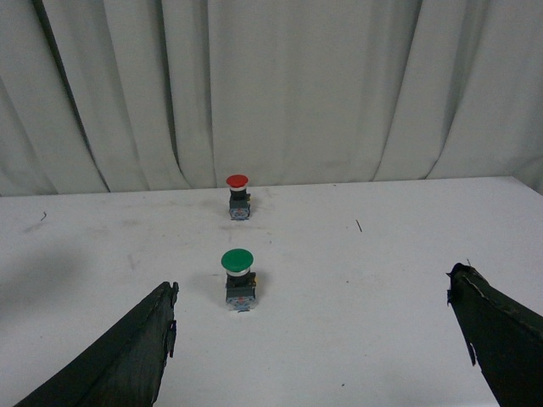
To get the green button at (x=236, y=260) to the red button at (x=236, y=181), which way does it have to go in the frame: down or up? Up.
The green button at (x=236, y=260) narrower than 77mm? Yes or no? Yes.
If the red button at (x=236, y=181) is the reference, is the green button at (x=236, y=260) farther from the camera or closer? Closer.
